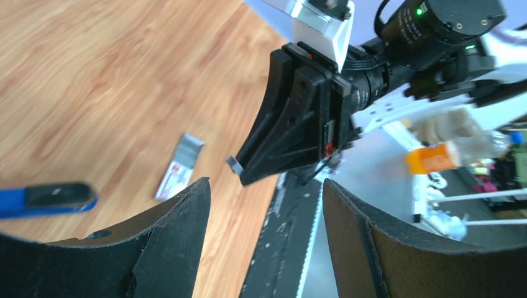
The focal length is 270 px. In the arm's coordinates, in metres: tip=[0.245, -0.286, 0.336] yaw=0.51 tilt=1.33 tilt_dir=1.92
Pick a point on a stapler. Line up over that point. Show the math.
Stapler: at (50, 197)
Where the gripper would land: (149, 231)
Offset right in the picture: about -0.123 m
Offset up in the picture: about 0.024 m
Picture right, in the arm's axes = (cos(yaw), sin(yaw)) = (cos(0.51), sin(0.51)) = (0.873, 0.488)
Picture up, in the arm's axes = (-sin(yaw), cos(yaw)) = (-0.488, 0.873)
Move = offset right * picture right + offset up * picture up = -0.123 * (0.873, 0.488) + 0.024 * (-0.488, 0.873) = (-0.119, -0.039) m
Target = tip + move = (0.245, -0.286) + (-0.119, -0.039) = (0.126, -0.325) m
Distance to move = sqrt((-0.119)^2 + (-0.039)^2) = 0.125 m
Lined up to begin with (within 0.02 m)? 0.125 >= 0.02, so no
